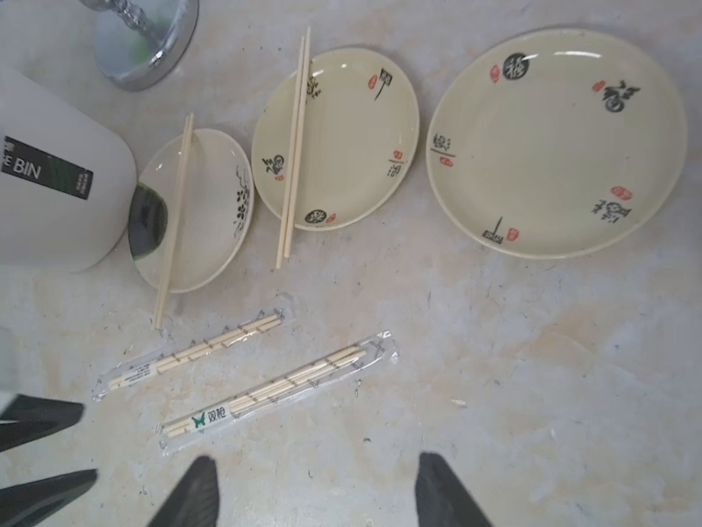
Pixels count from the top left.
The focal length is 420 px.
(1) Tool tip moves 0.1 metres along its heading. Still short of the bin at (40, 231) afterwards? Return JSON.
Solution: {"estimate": true}
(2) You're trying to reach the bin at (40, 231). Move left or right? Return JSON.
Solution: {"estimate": "left"}
